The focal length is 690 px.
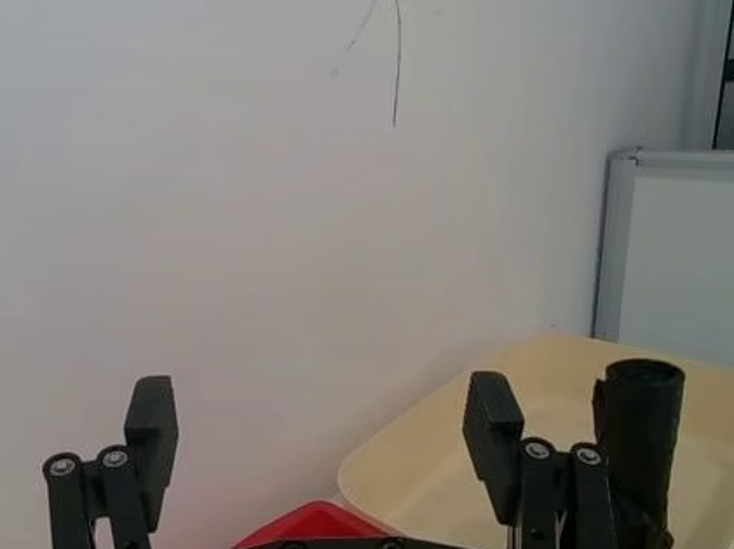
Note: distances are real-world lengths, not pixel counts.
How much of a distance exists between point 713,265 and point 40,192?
0.758 m

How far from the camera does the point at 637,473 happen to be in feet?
1.437

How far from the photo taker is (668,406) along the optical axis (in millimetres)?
427

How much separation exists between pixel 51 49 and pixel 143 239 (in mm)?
115

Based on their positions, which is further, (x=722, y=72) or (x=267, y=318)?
(x=722, y=72)

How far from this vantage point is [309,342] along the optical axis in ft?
1.783

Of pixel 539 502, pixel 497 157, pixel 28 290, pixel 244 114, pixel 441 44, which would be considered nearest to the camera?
pixel 539 502

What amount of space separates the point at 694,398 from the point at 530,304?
20.2 cm

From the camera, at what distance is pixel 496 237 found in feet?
2.378

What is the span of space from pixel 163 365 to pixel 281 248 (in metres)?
0.122

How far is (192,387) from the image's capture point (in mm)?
456

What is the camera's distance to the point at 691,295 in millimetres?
866

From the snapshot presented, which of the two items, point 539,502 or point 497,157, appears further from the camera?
point 497,157

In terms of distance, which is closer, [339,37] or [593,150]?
[339,37]

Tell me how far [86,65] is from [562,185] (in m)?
0.577

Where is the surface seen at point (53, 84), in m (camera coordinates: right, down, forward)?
(-0.159, -0.096, 0.344)

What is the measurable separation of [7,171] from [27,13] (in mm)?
76

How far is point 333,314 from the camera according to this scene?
56.0 centimetres

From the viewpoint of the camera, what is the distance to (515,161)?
71.5 centimetres

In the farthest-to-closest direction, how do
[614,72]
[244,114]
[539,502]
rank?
[614,72]
[244,114]
[539,502]

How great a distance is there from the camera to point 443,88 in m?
0.601

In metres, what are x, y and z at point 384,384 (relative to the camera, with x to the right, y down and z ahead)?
(0.016, 0.102, 0.633)

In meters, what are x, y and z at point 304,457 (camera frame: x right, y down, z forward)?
(-0.053, 0.154, 0.564)
